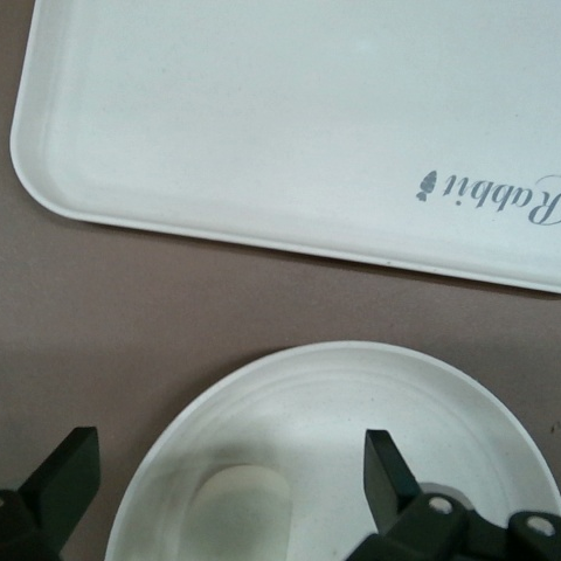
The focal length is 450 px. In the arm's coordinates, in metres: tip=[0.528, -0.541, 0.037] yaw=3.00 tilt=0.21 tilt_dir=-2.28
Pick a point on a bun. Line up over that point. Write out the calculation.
Bun: pixel (239, 513)
Spot straight below the gripper: (227, 437)
Offset right in the image ≈ 0.004 m
Offset up in the image ≈ -0.027 m
Image right, in the arm's axes = (cos(yaw), sin(yaw)) = (cos(3.00), sin(3.00)) = (-0.990, 0.141)
Image up, in the arm's axes = (-sin(yaw), cos(yaw)) = (-0.141, -0.990)
Move = offset right × image right + offset up × image up = 0.004 × (-0.990, 0.141) + (-0.027) × (-0.141, -0.990) = (0.000, 0.027) m
Goal = tip + move = (0.528, -0.541) + (0.000, 0.027) = (0.528, -0.514) m
Distance to move = √(0.000² + 0.027²) = 0.027 m
Lined up already (within 0.02 m)? 0.027 ≥ 0.02, so no
